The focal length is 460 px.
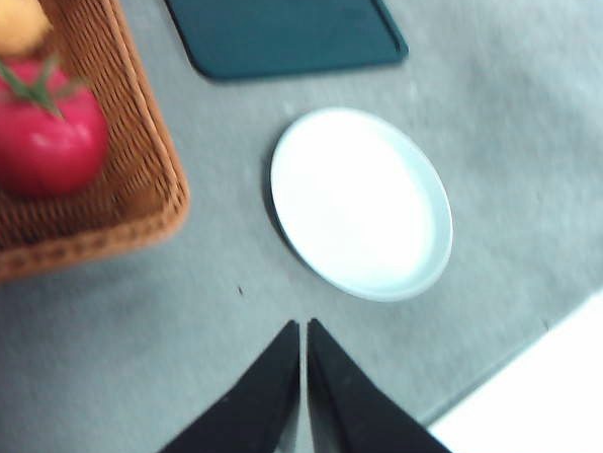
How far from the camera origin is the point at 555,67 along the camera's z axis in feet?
2.263

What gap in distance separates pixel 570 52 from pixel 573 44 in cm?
3.0

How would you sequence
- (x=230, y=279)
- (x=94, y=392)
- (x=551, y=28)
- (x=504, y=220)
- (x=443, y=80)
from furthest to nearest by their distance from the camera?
1. (x=551, y=28)
2. (x=443, y=80)
3. (x=504, y=220)
4. (x=230, y=279)
5. (x=94, y=392)

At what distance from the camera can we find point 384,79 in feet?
1.696

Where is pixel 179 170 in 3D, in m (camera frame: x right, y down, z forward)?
(-0.079, -0.036, 0.296)

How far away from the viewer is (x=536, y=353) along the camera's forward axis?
0.451m

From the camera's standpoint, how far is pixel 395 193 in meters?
0.450

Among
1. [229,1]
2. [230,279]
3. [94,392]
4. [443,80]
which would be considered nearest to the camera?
[94,392]

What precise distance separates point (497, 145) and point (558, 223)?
0.117 metres

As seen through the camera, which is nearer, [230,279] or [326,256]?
[230,279]

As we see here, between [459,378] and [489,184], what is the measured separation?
227mm

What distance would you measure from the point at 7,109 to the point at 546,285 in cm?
50.4

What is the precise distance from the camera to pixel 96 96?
33.7 cm

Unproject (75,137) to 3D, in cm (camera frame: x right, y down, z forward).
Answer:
(-12.7, -5.0, 26.0)

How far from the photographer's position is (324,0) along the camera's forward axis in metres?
0.525

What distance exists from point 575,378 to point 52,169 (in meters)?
0.494

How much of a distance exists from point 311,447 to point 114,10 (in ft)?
1.106

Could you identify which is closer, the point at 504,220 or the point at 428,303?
the point at 428,303

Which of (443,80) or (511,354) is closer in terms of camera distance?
(511,354)

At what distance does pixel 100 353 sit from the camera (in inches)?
11.64

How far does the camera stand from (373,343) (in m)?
0.381

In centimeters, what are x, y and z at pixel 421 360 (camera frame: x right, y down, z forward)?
(10.2, 11.4, 39.4)

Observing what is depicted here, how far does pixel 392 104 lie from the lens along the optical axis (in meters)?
0.505
